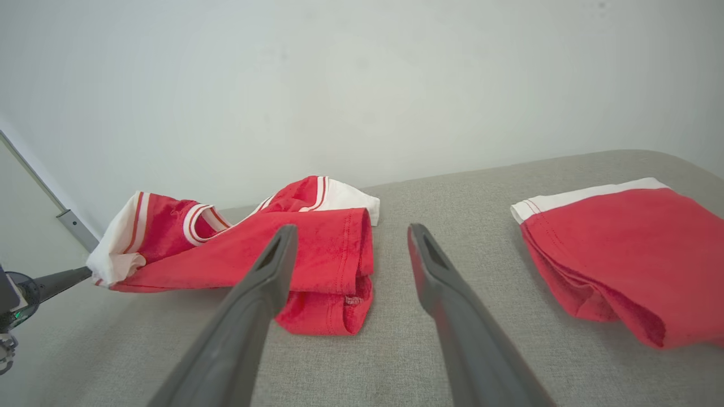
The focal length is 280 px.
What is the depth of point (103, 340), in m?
0.311
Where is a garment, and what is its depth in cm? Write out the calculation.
Position in the image: (205, 258)
Opposite edges: (103, 240), (372, 259)
Apparent size = √((372 - 103)² + (259 - 240)²) = 270 px
Physical size ≈ 28.2 cm
Distance = focal length × physical size / apparent size = 280 × 28.2 / 270 = 29.2 cm
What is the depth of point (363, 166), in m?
0.644
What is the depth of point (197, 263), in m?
0.291
